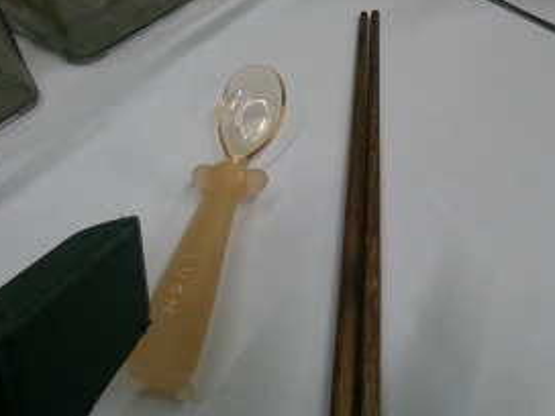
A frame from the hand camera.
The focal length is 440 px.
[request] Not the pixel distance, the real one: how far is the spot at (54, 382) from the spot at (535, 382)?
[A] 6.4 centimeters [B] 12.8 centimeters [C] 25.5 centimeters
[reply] B
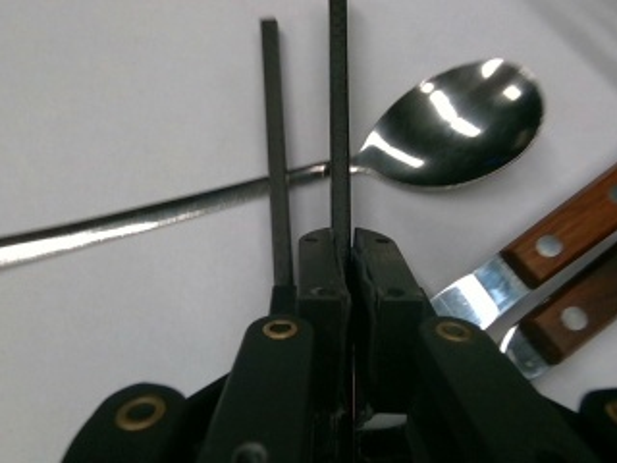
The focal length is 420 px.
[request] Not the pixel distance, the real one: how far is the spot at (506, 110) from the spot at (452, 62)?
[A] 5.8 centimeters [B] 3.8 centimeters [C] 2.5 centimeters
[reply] B
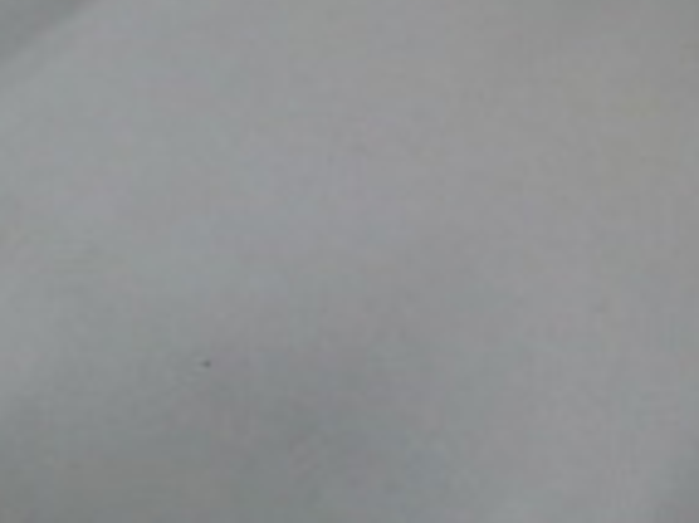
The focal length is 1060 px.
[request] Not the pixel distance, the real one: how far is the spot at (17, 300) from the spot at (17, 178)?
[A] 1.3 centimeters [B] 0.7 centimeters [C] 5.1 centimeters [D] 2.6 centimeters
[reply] D
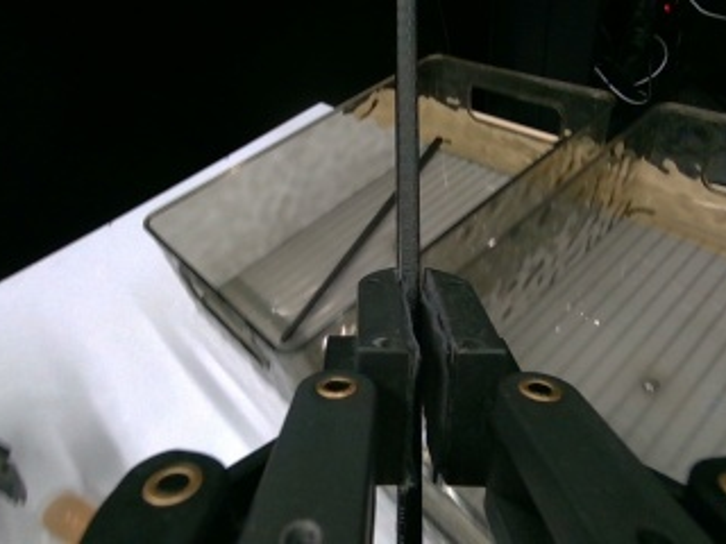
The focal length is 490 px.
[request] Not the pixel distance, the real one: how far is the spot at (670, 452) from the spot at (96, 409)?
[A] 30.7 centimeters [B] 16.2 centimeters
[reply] A
